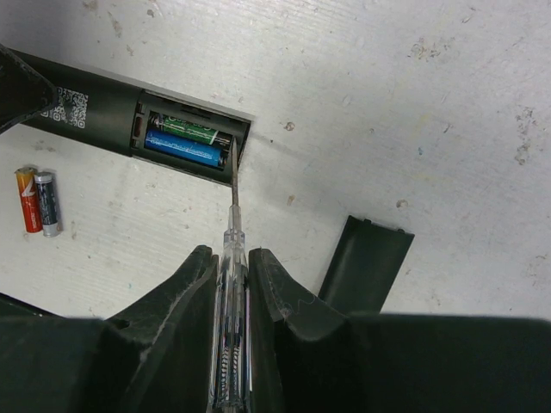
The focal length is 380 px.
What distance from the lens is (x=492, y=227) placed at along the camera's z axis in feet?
0.735

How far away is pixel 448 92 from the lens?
19.8cm

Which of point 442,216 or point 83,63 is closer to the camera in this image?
point 83,63

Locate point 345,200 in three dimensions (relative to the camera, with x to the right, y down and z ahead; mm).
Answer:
(40, -4, 222)

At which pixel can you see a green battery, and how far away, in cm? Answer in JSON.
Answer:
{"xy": [191, 131], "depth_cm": 19.9}

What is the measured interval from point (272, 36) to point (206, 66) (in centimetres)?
3.8

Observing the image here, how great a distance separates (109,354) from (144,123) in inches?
7.25

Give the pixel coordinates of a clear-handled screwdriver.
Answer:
[230, 301]

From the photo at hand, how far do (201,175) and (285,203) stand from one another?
0.171ft

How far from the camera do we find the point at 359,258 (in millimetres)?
228

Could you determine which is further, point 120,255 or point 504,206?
point 120,255

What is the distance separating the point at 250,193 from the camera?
223mm

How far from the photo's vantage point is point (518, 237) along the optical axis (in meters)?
0.226

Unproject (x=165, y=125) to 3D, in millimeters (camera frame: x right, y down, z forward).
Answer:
(-60, -44, 199)

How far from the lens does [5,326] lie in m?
0.030

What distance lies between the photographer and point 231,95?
20.3 centimetres

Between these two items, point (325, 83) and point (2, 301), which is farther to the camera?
point (2, 301)

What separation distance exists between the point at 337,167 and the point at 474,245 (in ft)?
0.308

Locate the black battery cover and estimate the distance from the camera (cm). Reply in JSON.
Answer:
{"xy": [363, 262], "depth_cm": 22.8}

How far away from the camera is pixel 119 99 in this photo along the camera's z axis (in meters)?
0.192
